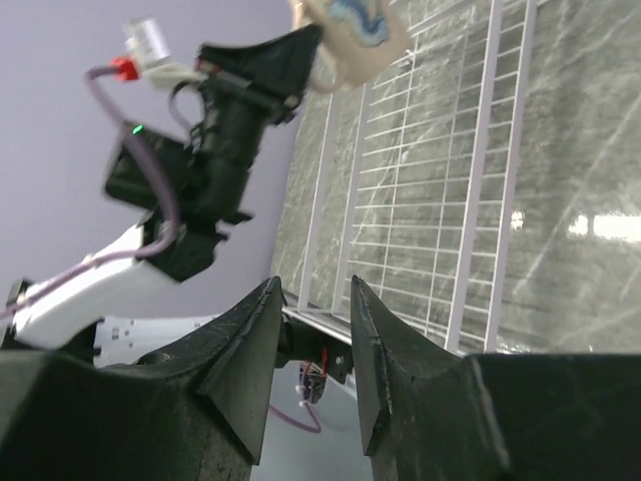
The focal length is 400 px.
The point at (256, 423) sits 108 millimetres from the camera.
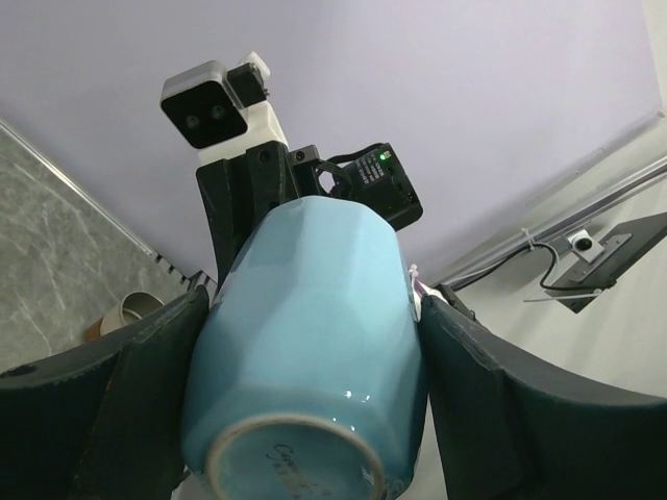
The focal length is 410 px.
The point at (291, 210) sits 158 millimetres from the camera.
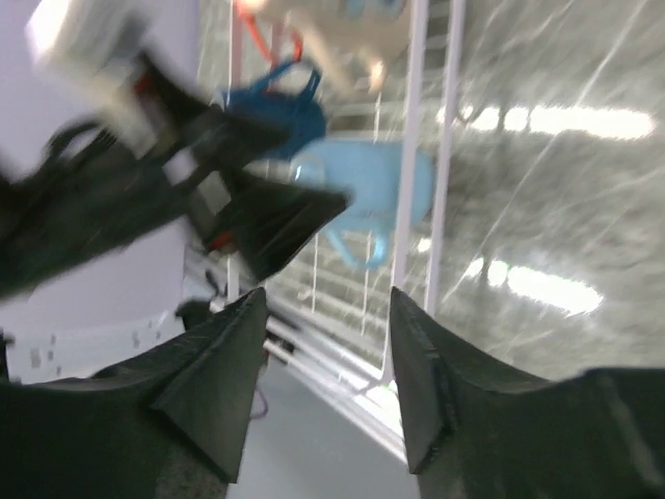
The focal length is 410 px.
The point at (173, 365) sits 80 millimetres from the camera.
